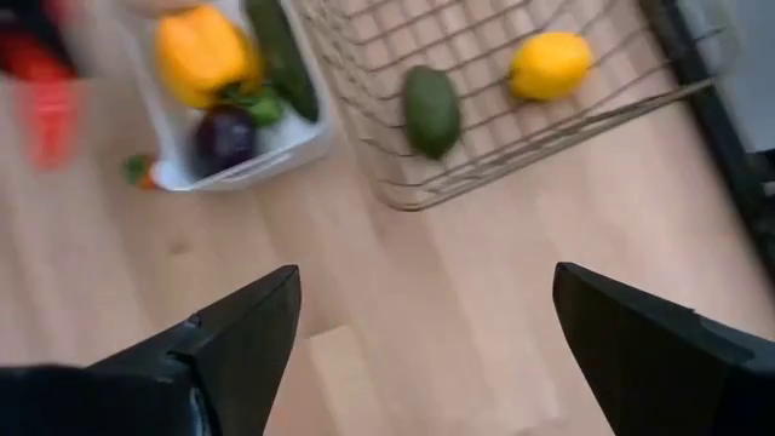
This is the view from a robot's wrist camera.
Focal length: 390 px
Identify the yellow lemon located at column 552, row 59 and give its position relative to the camera as x, y, z in m, using the axes x forward, y left, z up.
(0.297, -0.126, 0.122)
Give the yellow bell pepper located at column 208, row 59's coordinates in the camera frame, in m, with axes x forward, y left, z up.
(0.298, 0.137, 0.122)
